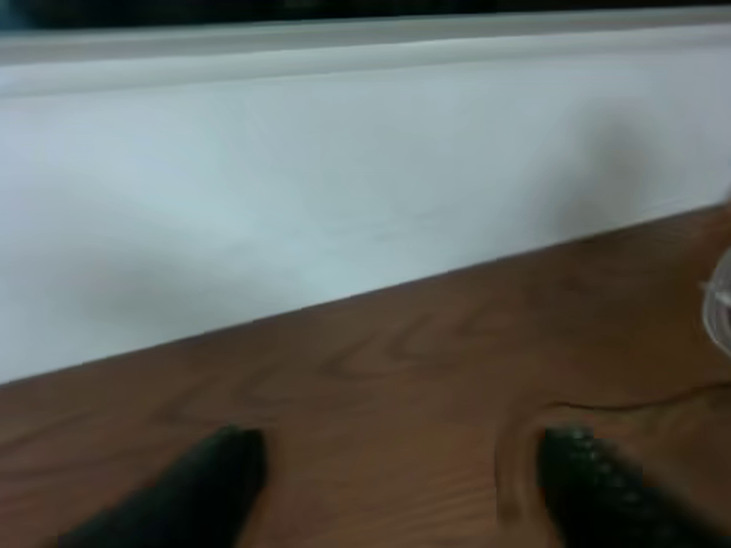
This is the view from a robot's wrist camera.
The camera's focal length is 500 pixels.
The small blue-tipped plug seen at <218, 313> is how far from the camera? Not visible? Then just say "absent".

absent

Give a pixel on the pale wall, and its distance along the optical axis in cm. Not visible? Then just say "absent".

<293, 181>, 54 cm

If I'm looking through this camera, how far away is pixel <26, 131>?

41 cm

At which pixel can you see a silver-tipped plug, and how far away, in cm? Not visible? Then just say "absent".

absent

